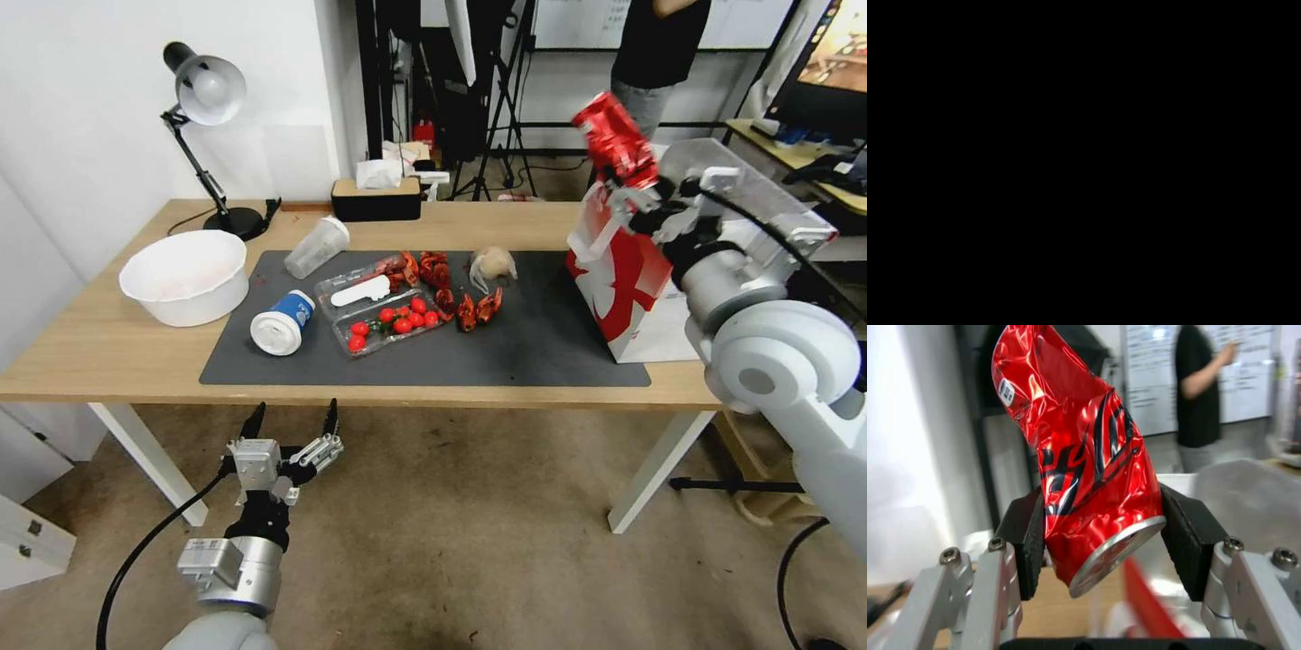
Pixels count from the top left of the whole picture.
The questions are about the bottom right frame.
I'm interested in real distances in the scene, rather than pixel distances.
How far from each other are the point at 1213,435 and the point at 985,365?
135.8cm

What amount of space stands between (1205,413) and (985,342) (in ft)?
4.218

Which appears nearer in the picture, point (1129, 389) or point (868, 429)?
point (868, 429)

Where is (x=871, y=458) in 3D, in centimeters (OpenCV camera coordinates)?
(-67.2, -7.1, 68.4)

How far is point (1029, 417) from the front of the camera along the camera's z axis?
12.0 centimetres

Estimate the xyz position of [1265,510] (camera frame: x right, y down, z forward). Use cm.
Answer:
(24.2, 2.2, 29.0)

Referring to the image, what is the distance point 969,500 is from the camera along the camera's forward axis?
0.831m

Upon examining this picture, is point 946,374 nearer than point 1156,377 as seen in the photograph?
Yes

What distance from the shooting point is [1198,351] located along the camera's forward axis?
1297mm

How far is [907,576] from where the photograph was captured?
0.747 meters

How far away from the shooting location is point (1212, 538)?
0.283 feet

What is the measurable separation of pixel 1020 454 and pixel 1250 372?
7.934 ft

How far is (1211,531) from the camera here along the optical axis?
89mm

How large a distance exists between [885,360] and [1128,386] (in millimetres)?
2009

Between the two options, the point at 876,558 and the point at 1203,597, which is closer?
the point at 1203,597

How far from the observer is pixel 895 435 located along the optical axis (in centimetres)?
66.4

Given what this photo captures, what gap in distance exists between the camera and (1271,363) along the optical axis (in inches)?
86.87
